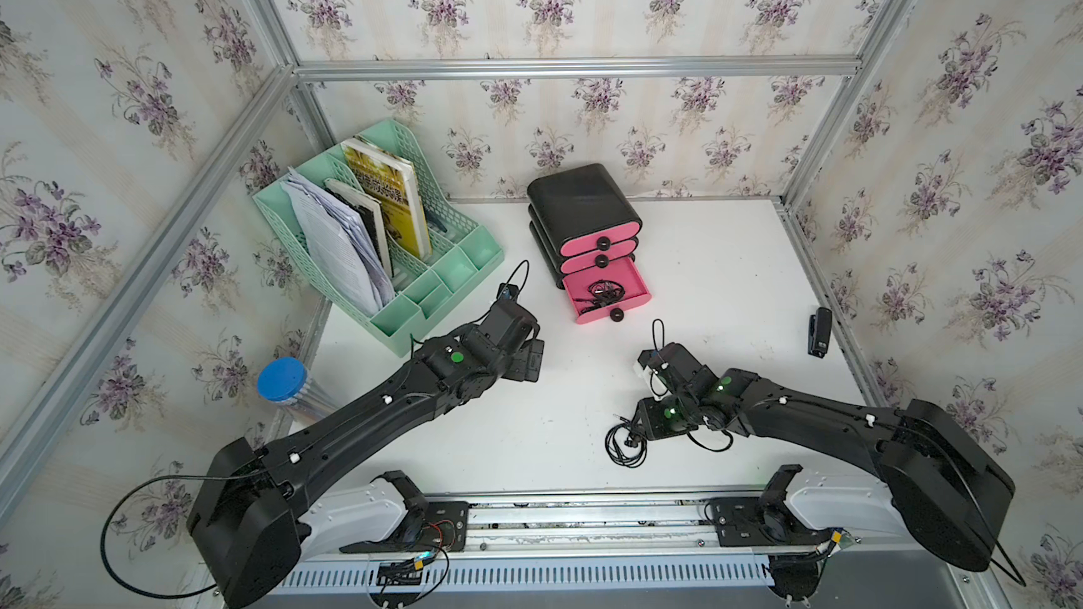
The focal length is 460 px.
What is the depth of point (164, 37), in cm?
67.1
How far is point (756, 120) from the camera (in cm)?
109.7
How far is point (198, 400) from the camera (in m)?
0.742
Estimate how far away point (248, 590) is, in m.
0.400
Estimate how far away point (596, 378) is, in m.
0.917
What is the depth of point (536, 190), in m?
1.031
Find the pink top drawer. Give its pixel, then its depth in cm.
(578, 247), 92.9 cm
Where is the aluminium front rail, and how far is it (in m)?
(637, 551), 0.732 m
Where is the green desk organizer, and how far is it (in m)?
(377, 228), 0.952 m
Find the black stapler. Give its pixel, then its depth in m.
(820, 322), 0.956 m
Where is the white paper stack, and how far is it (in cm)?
(348, 258), 86.2 cm
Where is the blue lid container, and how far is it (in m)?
(292, 387), 0.703 m
